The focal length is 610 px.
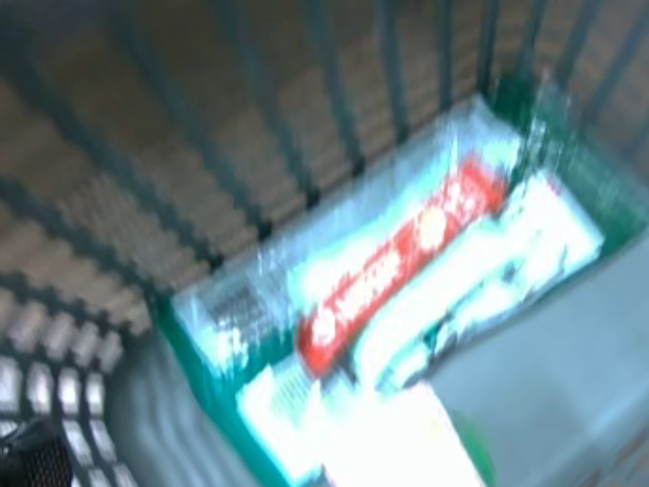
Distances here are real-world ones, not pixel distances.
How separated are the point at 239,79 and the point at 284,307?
0.148 meters

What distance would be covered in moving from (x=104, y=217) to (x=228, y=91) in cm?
8.2

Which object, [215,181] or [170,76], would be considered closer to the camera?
[170,76]

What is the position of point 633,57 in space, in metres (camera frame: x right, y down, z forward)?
(0.171, -0.104, 0.318)

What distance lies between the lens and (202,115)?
28.3 cm

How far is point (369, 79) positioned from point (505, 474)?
237 mm

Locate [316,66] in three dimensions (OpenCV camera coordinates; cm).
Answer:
(-0.3, -8.6, 29.9)

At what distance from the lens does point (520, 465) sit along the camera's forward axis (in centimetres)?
34.2

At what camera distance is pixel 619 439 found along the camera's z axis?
329 millimetres

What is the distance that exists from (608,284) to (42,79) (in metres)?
0.321

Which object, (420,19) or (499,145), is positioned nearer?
(420,19)

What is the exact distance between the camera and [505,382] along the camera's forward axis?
14.10 inches

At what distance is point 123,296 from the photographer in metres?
0.352

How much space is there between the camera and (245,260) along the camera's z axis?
0.389 metres

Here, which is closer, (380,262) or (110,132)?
(110,132)

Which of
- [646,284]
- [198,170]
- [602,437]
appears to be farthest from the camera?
[646,284]

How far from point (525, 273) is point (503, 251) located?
20 mm

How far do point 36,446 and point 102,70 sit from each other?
171mm

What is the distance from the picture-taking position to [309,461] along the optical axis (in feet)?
1.177

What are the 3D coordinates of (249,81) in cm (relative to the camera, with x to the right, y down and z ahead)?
(-3.3, -7.3, 28.1)

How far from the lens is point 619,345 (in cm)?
35.4

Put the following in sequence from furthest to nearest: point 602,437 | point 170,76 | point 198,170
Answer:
point 602,437, point 198,170, point 170,76

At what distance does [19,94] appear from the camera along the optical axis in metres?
0.223
